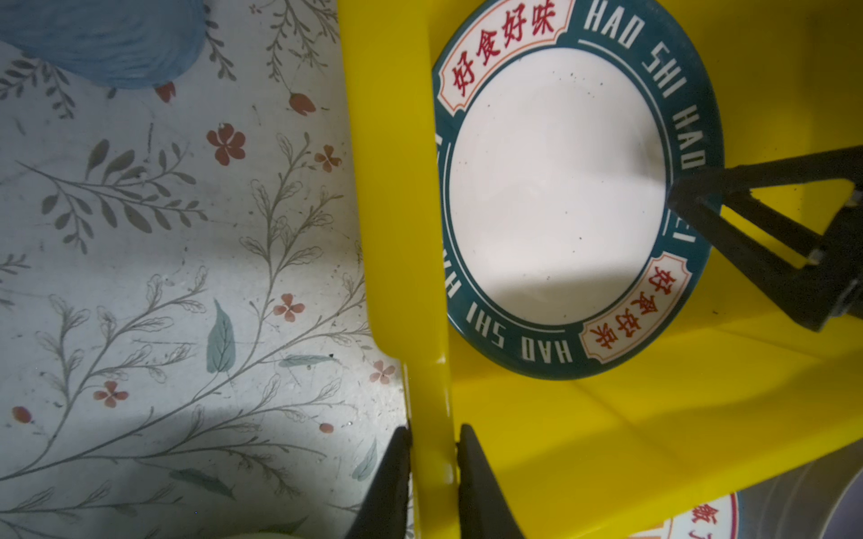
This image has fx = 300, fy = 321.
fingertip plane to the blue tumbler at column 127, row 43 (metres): 0.066
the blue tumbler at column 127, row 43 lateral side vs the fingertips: left
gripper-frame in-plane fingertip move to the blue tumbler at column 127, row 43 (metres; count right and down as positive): [-0.104, -0.106]
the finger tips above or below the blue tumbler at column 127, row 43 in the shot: below
